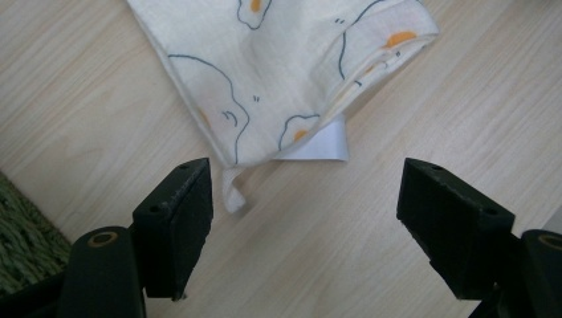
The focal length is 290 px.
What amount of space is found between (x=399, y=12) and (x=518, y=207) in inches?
5.68

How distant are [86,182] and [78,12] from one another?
0.358ft

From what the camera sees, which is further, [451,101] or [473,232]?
[451,101]

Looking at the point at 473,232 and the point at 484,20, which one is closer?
the point at 473,232

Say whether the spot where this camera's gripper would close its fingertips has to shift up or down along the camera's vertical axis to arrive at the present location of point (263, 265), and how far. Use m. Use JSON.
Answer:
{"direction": "down", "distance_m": 0.057}

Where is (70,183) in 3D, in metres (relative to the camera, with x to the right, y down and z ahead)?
(-0.130, 0.015, 0.177)

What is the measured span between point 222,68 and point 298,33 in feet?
0.176

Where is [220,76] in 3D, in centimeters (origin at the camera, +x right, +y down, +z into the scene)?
(-3.8, -5.2, 18.1)

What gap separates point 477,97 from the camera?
0.598ft

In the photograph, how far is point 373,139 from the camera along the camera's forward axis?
0.591 feet

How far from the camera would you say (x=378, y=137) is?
18.0 cm

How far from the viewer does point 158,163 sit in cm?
17.8

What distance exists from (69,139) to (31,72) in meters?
0.050

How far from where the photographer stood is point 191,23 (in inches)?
7.21

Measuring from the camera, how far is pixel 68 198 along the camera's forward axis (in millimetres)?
177

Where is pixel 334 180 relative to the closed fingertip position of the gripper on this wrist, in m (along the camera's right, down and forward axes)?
(0.024, 0.006, 0.065)

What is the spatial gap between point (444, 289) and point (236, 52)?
19.6 centimetres

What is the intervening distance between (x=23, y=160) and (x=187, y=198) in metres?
0.168

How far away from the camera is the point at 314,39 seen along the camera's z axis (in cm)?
18.3

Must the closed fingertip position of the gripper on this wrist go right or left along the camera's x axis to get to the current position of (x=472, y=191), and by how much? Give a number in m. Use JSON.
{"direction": "right", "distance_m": 0.041}

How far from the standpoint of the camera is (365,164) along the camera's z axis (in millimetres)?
179

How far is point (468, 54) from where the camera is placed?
18.4 cm

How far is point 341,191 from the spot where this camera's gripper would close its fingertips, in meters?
0.071

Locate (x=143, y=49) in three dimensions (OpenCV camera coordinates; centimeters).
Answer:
(-8.7, -7.0, 18.2)
